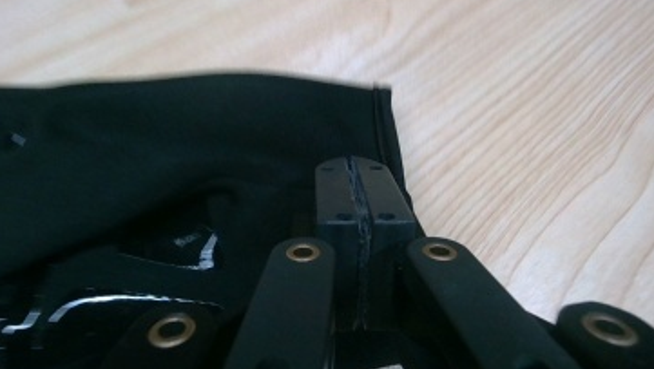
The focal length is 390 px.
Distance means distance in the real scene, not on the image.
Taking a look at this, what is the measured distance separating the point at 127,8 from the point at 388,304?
0.487 ft

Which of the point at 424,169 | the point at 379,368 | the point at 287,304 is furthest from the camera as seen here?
the point at 424,169

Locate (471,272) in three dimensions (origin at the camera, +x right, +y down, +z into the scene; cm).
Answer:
(2.6, 1.6, 6.9)

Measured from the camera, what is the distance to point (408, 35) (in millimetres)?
160

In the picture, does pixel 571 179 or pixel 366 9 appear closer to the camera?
pixel 571 179

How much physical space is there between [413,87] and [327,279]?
10.3cm

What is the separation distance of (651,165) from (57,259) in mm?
195

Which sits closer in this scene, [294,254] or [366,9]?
[294,254]

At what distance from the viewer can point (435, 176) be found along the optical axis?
0.135 meters

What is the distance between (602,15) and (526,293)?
0.134 m

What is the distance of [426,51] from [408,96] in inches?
0.95

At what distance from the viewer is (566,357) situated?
2.01 inches

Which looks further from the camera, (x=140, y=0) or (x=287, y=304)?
(x=140, y=0)

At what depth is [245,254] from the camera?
100 millimetres

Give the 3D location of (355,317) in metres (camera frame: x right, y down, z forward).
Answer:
(0.006, 0.029, 0.086)

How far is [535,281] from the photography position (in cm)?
12.3

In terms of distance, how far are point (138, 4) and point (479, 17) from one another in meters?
0.139

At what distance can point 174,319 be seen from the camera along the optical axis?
60 mm

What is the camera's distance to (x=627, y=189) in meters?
0.140

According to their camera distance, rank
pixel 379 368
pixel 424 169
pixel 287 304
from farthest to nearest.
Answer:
pixel 424 169 > pixel 379 368 > pixel 287 304

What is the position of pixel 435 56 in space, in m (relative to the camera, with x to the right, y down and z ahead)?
(0.043, -0.050, 0.157)

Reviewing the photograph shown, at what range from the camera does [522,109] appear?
0.150m

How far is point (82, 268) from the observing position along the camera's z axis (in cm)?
9.7
